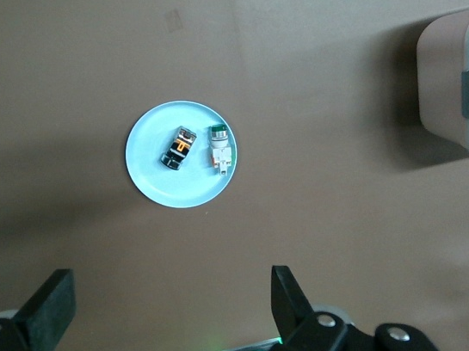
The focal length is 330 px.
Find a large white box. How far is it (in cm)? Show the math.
Pixel: (443, 45)
Edges: (442, 16), (442, 137)
Apparent size = 137 − 16 = 121 px
Physical size ≈ 18.4 cm
Depth = focal length × physical size ÷ apparent size = 330 × 18.4 ÷ 121 = 50.2 cm
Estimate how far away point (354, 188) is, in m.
0.606
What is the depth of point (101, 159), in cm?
57.1
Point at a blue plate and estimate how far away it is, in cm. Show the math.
Pixel: (188, 187)
Edges: (181, 101), (181, 207)
Apparent size = 207 − 101 = 106 px
Physical size ≈ 18.4 cm
Depth = focal length × physical size ÷ apparent size = 330 × 18.4 ÷ 106 = 57.3 cm
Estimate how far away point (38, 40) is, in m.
0.520
